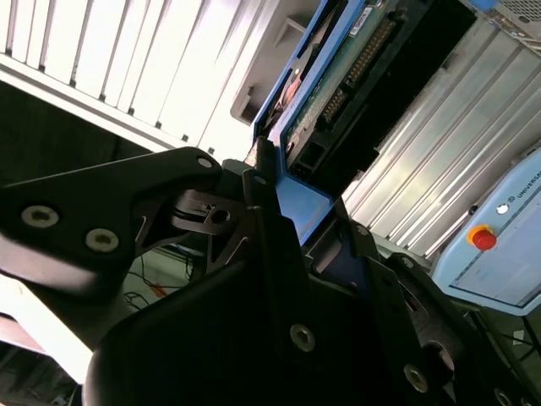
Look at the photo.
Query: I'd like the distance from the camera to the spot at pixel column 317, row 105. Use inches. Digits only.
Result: 5.3
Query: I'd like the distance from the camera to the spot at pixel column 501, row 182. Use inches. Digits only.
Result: 17.9
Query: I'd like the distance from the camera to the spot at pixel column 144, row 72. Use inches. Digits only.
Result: 16.7
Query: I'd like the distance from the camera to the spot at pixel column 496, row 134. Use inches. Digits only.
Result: 17.9
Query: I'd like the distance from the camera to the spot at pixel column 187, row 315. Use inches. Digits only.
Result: 2.6
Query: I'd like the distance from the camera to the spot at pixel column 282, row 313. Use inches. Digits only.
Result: 2.7
